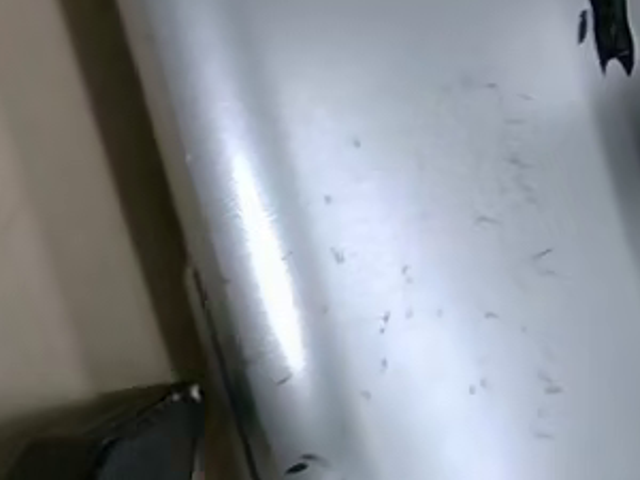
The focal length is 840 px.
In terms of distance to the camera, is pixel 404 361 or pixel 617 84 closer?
pixel 404 361

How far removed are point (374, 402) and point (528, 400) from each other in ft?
0.115

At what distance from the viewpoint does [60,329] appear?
9.2cm

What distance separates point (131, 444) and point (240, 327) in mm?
19

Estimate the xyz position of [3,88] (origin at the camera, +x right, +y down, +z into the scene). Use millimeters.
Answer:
(-32, -15, 92)

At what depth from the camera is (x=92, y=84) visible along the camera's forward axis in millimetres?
99

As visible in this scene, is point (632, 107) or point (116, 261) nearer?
point (116, 261)

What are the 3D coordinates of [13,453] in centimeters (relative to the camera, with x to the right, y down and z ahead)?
(-3.1, 2.2, 8.7)

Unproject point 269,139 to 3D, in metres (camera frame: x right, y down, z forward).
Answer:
(-0.005, -0.011, 0.094)

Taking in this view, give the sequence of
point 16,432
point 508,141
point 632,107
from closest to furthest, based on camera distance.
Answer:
point 16,432
point 508,141
point 632,107

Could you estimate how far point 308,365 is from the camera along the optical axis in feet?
0.304

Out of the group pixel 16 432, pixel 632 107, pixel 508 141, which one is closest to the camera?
pixel 16 432

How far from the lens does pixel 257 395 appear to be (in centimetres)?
9.1

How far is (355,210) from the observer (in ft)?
0.334

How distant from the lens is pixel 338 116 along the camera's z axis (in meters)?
0.102

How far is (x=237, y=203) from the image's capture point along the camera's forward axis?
0.298 ft

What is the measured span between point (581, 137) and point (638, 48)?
0.049m

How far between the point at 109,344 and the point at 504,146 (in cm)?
6.7

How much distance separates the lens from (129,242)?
0.324 feet

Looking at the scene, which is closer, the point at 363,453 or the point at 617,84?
the point at 363,453

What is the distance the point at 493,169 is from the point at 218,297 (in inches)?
2.08

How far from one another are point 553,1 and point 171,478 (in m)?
0.111

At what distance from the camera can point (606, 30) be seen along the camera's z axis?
0.174 meters
